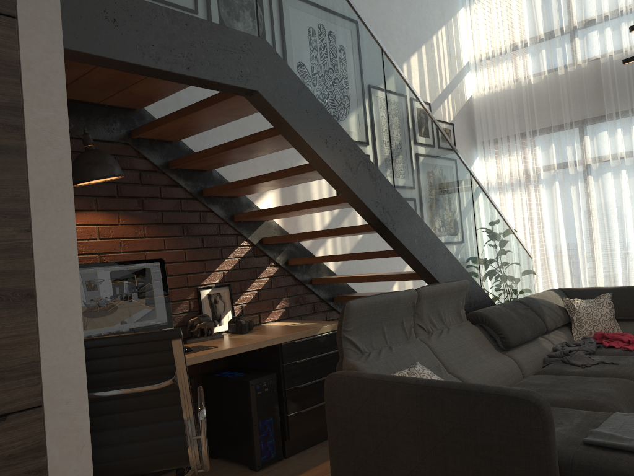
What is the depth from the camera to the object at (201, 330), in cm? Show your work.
Opposite edges: (187, 335), (222, 335)
Actual span parallel to the image plane ≈ 22.6 cm
Span in pixels = 222 - 187 = 35 px
Focal length ≈ 550 px
Depth = focal length × actual span / span in pixels = 550 × 22.6 / 35 = 355.1 cm
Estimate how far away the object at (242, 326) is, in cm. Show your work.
Opposite edges: (227, 325), (253, 325)
Actual span parallel to the image plane ≈ 17.3 cm
Span in pixels = 253 - 227 = 26 px
Depth = focal length × actual span / span in pixels = 550 × 17.3 / 26 = 366.0 cm
